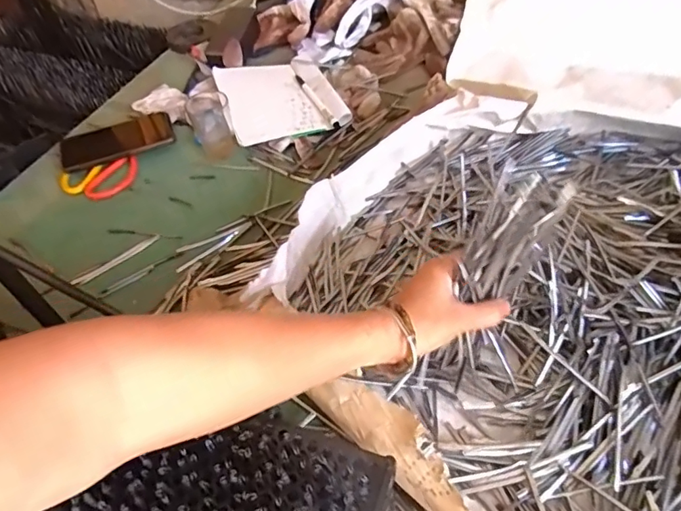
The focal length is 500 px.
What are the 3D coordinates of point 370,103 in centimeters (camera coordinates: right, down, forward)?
(4.6, -23.4, 76.9)

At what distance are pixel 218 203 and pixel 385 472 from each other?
442mm

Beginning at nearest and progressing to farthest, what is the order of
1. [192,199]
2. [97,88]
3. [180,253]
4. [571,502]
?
[571,502]
[180,253]
[192,199]
[97,88]

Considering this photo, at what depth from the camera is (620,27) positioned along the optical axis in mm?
818

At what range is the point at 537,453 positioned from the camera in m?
0.418

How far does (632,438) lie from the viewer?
410 mm

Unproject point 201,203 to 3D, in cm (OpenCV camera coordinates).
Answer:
(-19.1, -7.2, 68.9)

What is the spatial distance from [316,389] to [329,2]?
758mm

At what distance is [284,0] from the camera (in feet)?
3.247

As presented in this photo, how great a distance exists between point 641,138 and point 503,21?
1.134 ft

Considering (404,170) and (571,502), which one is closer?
(571,502)

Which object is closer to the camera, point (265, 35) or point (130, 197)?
point (130, 197)

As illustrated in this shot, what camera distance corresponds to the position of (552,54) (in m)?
0.871

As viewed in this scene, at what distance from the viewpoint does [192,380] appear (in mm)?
273

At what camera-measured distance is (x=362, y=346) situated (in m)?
0.371

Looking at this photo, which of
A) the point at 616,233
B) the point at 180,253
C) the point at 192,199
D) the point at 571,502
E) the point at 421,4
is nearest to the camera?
the point at 571,502

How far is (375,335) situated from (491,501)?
17.5 cm

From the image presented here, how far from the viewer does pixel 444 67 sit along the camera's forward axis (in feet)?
2.674

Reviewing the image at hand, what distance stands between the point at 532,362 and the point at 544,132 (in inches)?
13.73

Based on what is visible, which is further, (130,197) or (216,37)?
(216,37)

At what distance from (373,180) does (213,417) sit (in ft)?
1.343

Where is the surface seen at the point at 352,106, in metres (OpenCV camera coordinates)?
(0.018, -0.231, 0.775)

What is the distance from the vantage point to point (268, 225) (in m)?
0.638
